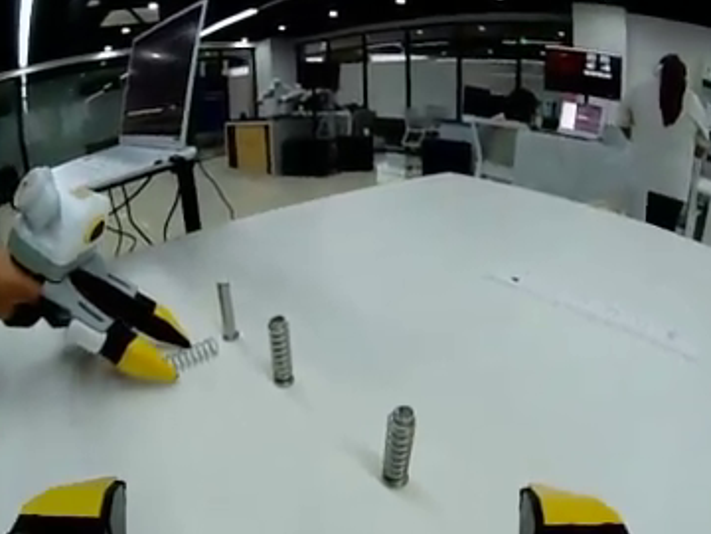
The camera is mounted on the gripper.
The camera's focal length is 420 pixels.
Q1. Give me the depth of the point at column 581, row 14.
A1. 429.8 centimeters.

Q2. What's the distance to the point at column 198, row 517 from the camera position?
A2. 20.0 centimeters.

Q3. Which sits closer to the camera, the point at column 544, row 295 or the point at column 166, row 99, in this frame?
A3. The point at column 544, row 295.

